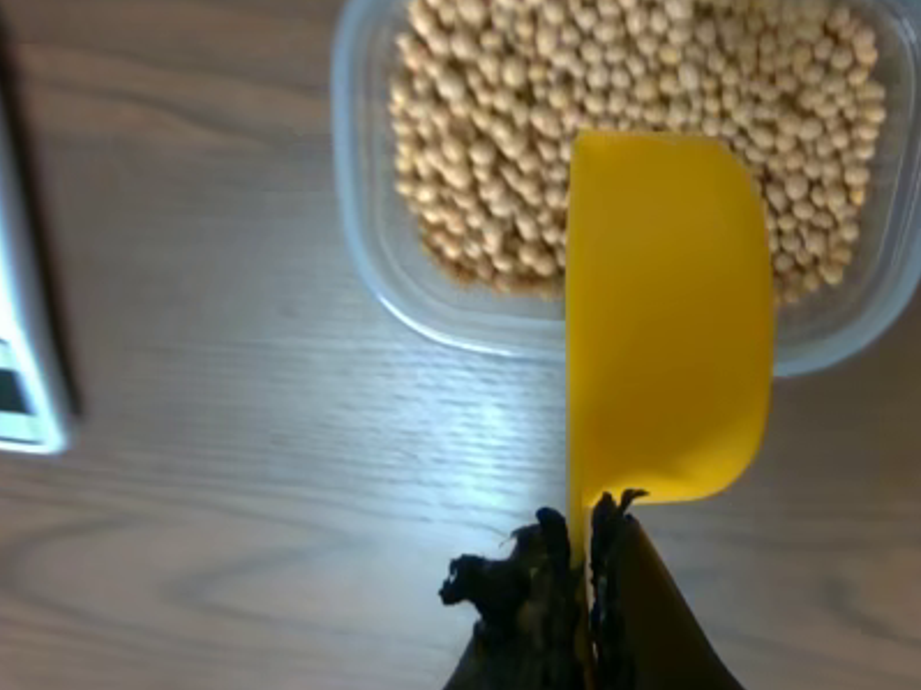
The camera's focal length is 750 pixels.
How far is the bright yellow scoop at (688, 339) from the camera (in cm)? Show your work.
True span ≈ 3.0 cm
Opposite edges: (568, 339), (772, 339)
Apparent span = 772 - 568 = 204 px
Distance from the camera = focal length * true span / apparent span = 750 * 3.0 / 204 = 11.0 cm
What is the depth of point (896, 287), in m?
0.202
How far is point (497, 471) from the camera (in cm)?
32.4
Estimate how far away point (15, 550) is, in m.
0.365
